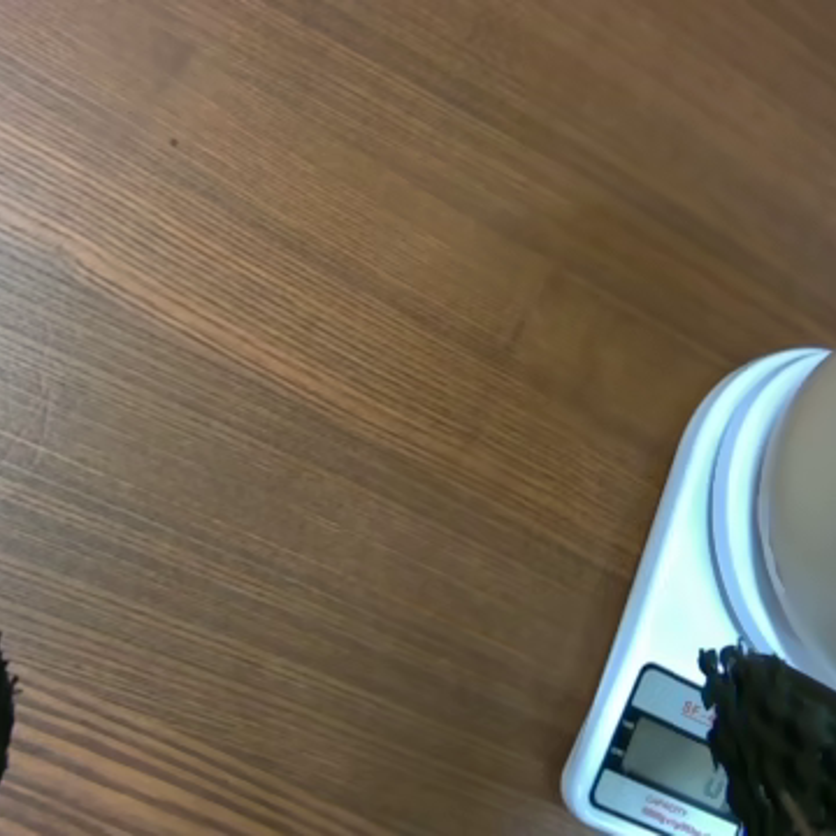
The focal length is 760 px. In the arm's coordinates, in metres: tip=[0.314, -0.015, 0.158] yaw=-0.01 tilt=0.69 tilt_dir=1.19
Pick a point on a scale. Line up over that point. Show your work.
Scale: at (642, 779)
Going straight down, the gripper lands at: (229, 601)
Gap right in the picture ~ 0.149 m
Gap up in the picture ~ -0.064 m
Picture right, in the arm's axes = (cos(yaw), sin(yaw)) = (cos(-0.01), sin(-0.01)) = (1.000, -0.010)
Picture up, in the arm's axes = (-sin(yaw), cos(yaw)) = (0.010, 1.000)
Move = gap right * picture right + gap up * picture up = 0.149 * (1.000, -0.010) + (-0.064) * (0.010, 1.000) = (0.148, -0.065) m
New position = tip + move = (0.314, -0.015) + (0.148, -0.065) = (0.462, -0.080) m
Distance to move = sqrt(0.148**2 + (-0.065)**2) = 0.162 m
Already lined up (within 0.02 m)? 0.162 >= 0.02, so no
